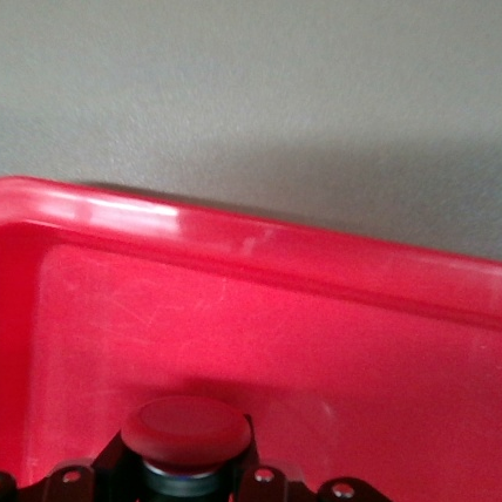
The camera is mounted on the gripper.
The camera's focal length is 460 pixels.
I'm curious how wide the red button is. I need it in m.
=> 0.04
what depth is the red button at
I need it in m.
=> 0.13
